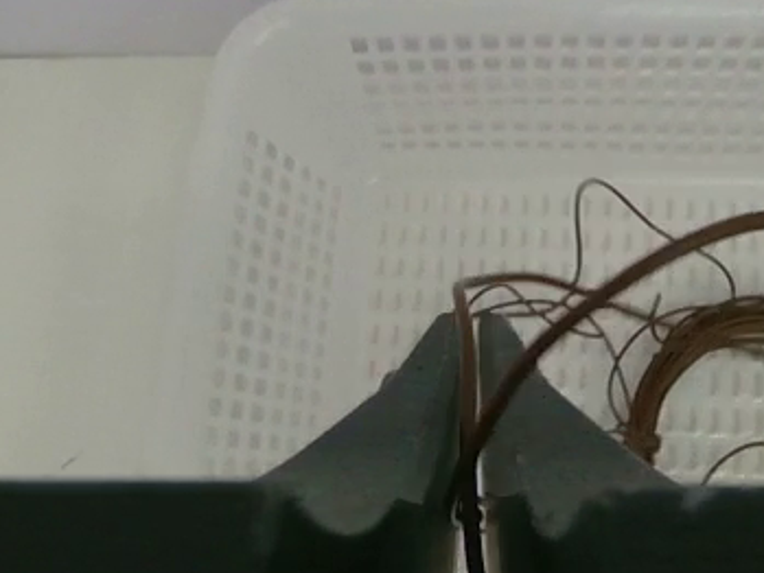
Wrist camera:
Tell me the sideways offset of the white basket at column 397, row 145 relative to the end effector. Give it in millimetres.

left: 37

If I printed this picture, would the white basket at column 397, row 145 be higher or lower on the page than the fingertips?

higher

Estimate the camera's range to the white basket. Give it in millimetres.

402

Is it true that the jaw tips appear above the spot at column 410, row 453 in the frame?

yes

